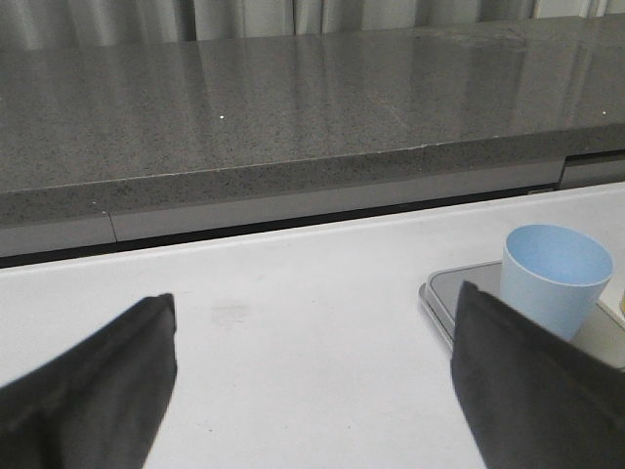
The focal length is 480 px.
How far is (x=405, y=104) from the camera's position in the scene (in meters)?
0.69

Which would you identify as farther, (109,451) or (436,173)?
(436,173)

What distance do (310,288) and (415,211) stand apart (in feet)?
0.67

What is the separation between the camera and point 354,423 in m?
0.38

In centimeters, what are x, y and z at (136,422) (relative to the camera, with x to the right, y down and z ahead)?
(-3.3, 3.9, 8.9)

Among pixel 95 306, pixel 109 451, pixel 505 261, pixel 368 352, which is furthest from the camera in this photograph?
pixel 95 306

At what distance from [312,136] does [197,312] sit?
25.8 centimetres

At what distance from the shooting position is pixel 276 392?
1.316ft

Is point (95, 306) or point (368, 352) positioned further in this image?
point (95, 306)

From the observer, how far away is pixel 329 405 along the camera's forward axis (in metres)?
0.39

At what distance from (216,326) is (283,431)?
130 mm

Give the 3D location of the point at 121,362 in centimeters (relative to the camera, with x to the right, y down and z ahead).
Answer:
(-3.4, 2.6, 8.5)

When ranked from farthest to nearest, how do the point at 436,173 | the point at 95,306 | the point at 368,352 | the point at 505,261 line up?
1. the point at 436,173
2. the point at 95,306
3. the point at 368,352
4. the point at 505,261

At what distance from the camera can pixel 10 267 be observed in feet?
1.82

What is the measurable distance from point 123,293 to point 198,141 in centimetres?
20.4

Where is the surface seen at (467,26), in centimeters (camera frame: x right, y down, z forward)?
(35.7, -43.1, 112.0)

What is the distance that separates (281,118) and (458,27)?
664 millimetres

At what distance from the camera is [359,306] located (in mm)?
485

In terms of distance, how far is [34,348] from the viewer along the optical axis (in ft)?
1.46

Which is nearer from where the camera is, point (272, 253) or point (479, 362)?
point (479, 362)

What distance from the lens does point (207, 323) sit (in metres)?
0.47

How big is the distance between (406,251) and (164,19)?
782 millimetres

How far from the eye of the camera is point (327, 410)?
1.267 ft
